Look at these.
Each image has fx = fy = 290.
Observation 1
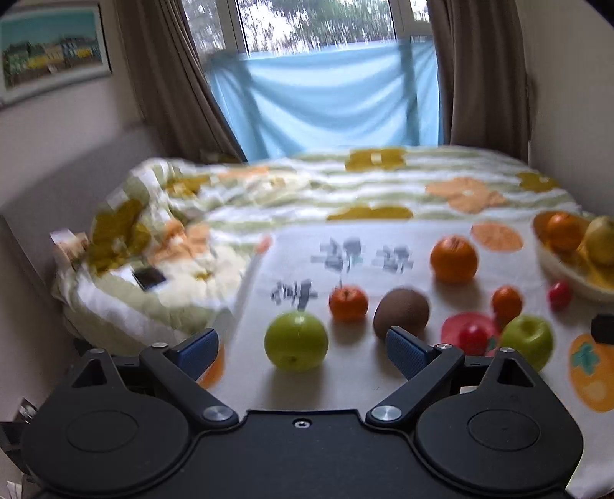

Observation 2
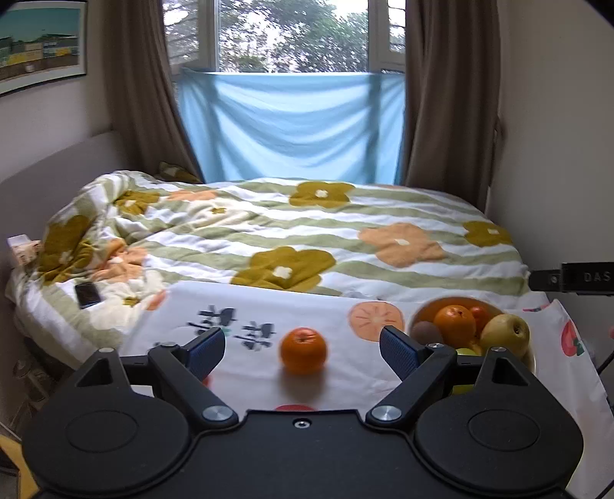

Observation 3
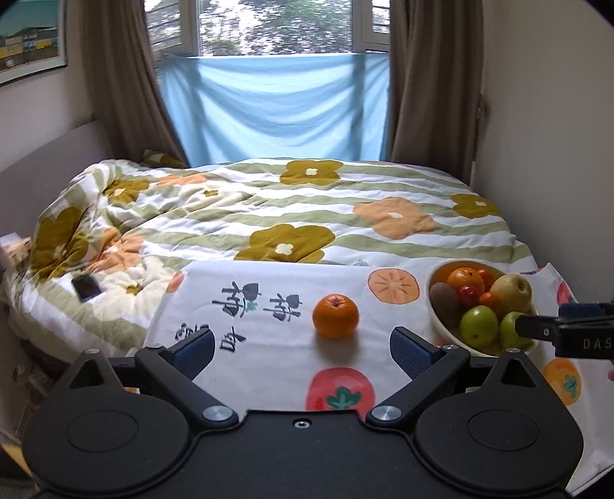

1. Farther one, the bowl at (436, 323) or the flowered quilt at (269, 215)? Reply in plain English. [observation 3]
The flowered quilt, it's more distant.
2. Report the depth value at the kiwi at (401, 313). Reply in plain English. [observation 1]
I'd say 24 centimeters.
